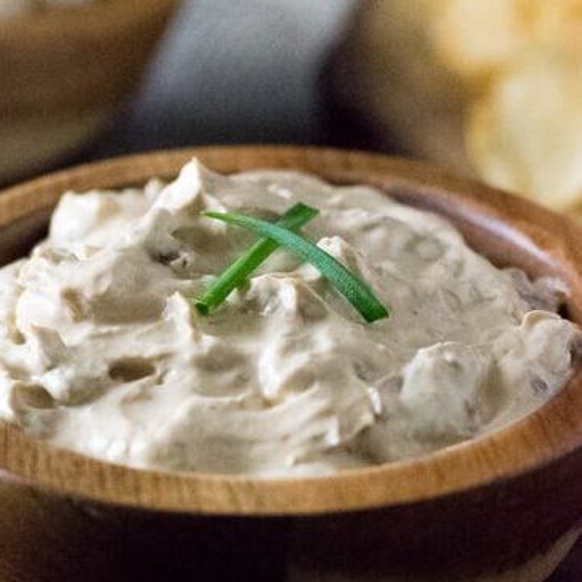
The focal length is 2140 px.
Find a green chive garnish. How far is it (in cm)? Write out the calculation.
Position in the image: (317, 259)
Endpoints: (205, 212), (387, 310)
Size in the image = sqrt((387 - 205)^2 + (310 - 212)^2) = 207 px
Actual size ≈ 3.0 cm
Distance = focal length * actual size / size in the image = 2140 * 3.0 / 207 = 31.0 cm
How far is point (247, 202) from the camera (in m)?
0.336
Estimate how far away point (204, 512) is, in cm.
27.9
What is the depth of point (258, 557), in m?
0.282
